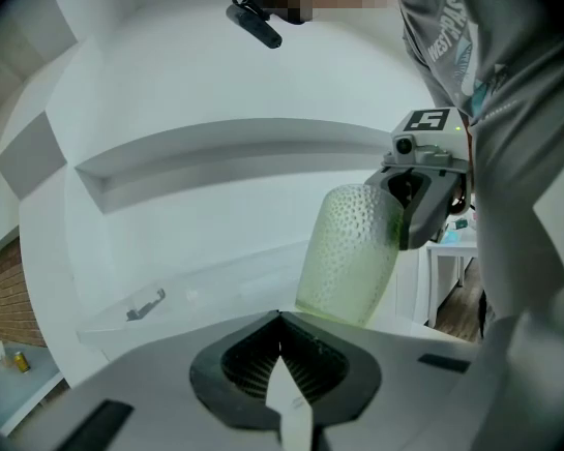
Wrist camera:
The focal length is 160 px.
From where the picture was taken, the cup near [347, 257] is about 9.2 cm away.
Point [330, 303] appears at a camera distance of 9.2 cm.
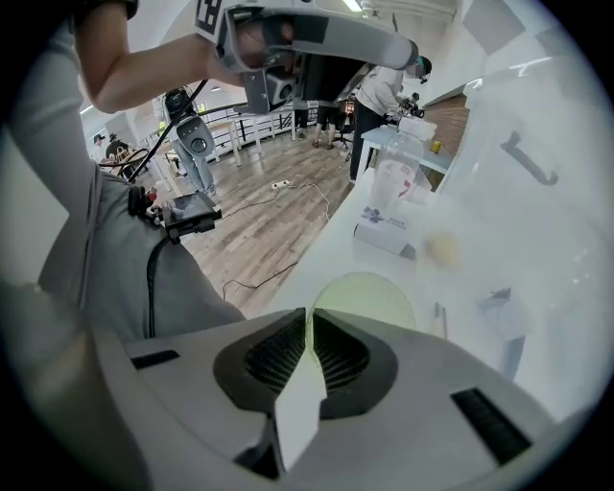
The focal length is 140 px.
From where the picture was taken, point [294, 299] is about 18.5 cm away.
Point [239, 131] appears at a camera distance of 247.4 cm.
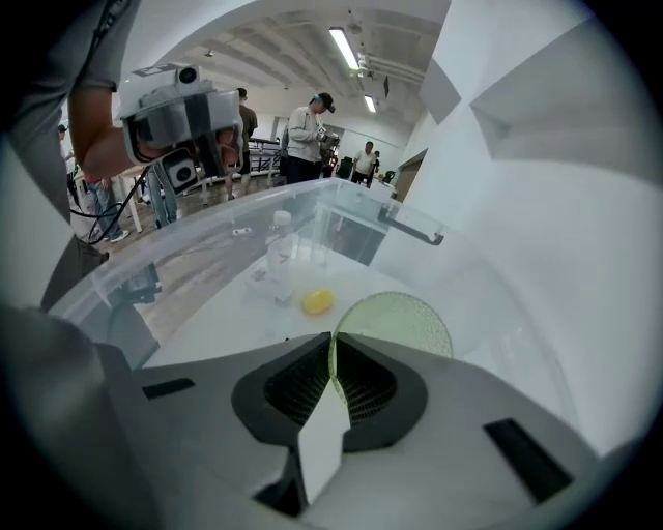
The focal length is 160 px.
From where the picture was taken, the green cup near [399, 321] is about 12.1 cm away.
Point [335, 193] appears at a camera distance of 34.6 cm.
